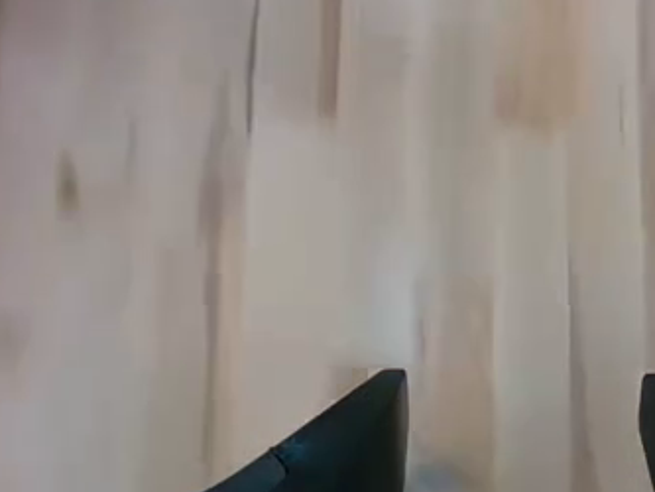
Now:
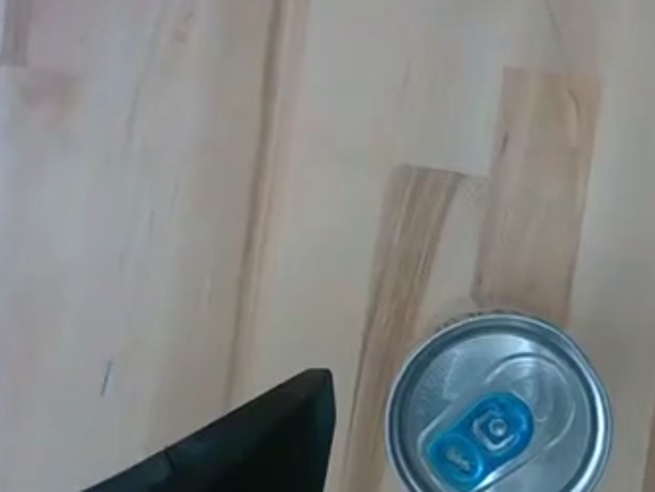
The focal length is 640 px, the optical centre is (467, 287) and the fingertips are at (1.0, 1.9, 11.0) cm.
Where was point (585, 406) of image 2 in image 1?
out of view
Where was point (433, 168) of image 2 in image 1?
[366, 366]
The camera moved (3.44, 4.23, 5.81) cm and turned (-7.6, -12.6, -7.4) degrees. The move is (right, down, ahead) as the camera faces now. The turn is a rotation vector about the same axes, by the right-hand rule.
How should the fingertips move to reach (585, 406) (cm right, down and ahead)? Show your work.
Match in image 1: out of view, so can't triangulate
Estimated depth: about 14.5 cm
Right of the camera = (x - centre x) * depth / focal length = (585 - 467) * 14.5 / 640 = 2.7 cm
Down from the camera = (y - centre y) * depth / focal length = (406 - 287) * 14.5 / 640 = 2.7 cm
From the fingertips = (right, down, depth) - fingertips = (2.7, 2.7, 14.5) - (1.0, 1.9, 11.0) = (1.7, 0.8, 3.5) cm
Is that point where the fingertips would close? no
